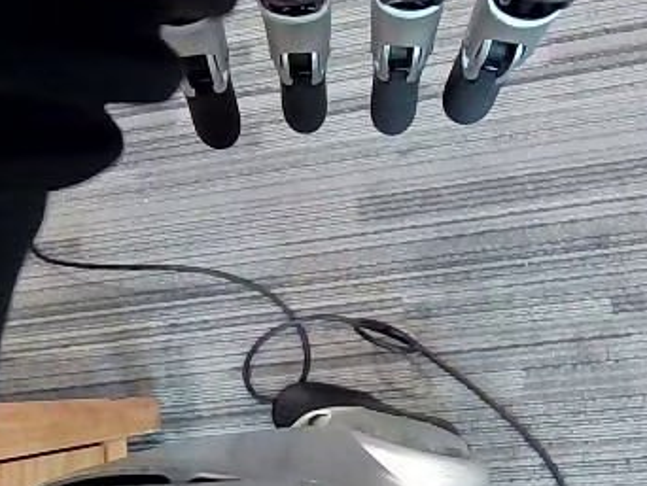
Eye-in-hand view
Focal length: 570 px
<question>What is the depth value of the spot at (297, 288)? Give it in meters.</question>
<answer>approximately 0.62 meters</answer>
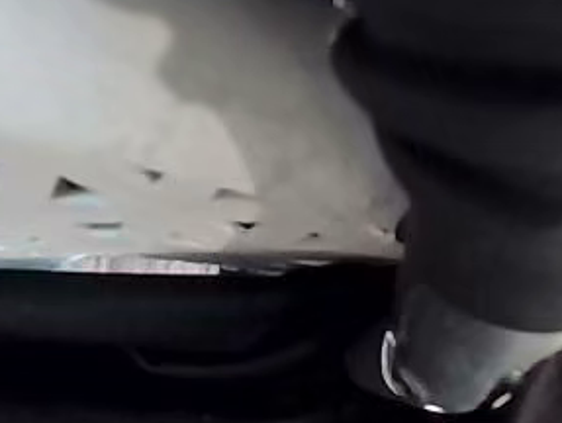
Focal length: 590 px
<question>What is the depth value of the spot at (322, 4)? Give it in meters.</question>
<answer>approximately 0.07 meters</answer>
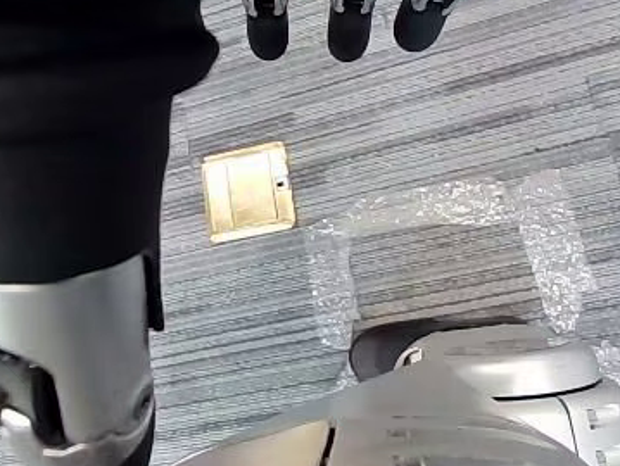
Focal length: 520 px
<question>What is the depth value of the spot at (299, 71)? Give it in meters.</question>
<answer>approximately 0.64 meters</answer>
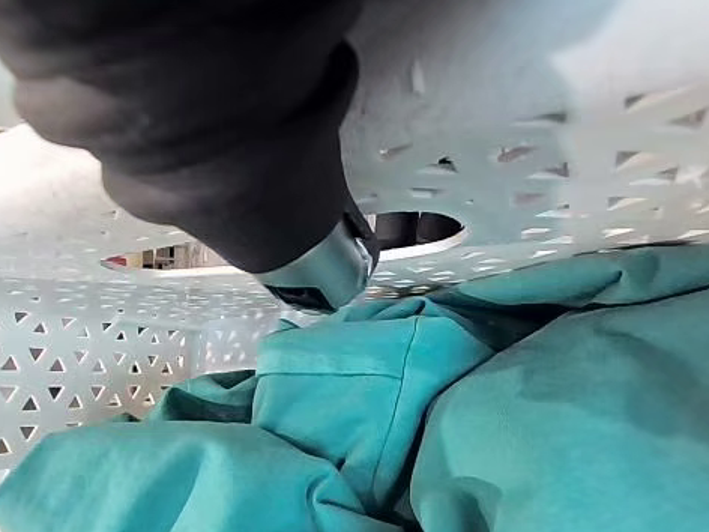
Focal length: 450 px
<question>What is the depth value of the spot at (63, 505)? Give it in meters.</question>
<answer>approximately 0.12 meters</answer>
